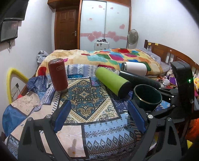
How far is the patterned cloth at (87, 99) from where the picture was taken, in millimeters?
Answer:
248 millimeters
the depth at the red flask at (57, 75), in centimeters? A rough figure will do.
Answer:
22 centimeters
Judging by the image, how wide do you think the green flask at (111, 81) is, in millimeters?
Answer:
59 millimeters
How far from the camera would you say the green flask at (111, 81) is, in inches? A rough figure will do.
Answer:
10 inches
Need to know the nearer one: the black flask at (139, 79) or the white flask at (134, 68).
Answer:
the black flask
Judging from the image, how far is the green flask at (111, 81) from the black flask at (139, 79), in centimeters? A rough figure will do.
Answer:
11 centimeters
